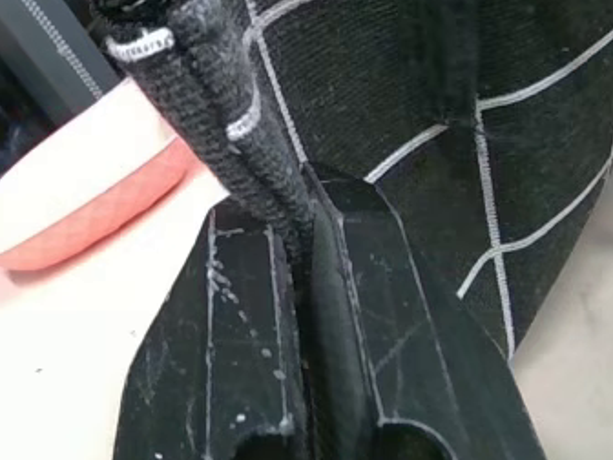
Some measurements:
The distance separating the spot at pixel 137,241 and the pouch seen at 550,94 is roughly 0.253 metres.
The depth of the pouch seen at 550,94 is 0.149 metres.
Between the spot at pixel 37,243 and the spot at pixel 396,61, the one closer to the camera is the spot at pixel 396,61.
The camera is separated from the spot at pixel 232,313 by 0.067 metres.
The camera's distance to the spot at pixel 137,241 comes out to 0.361 metres.
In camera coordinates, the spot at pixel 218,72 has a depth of 0.072 metres.
